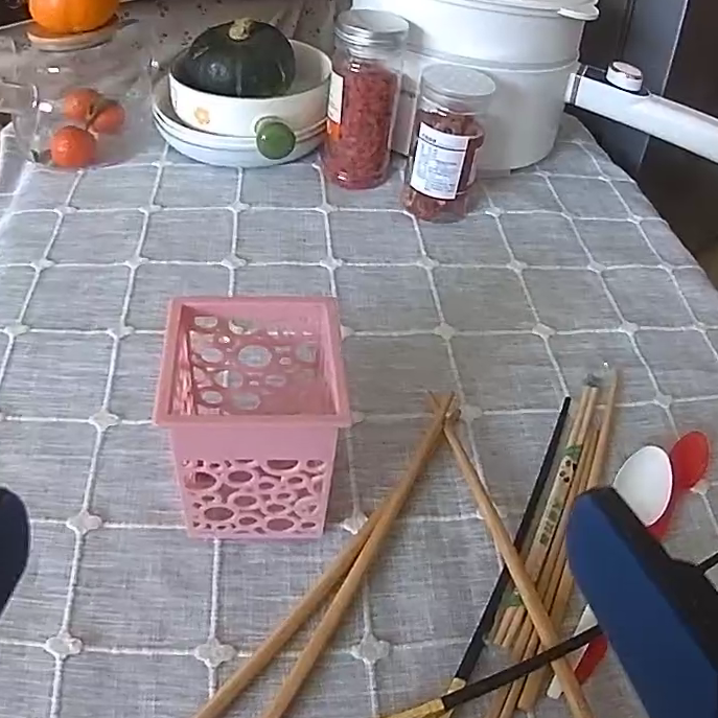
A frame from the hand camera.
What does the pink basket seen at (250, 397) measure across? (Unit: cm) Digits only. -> 7.6
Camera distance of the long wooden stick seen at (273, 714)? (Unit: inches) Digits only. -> 9.4
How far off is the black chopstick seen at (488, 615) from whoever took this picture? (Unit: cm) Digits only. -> 27.6
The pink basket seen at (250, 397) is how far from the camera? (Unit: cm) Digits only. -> 33.6
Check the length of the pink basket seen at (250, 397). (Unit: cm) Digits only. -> 11.6
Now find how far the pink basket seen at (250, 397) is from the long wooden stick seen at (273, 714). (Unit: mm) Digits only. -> 162
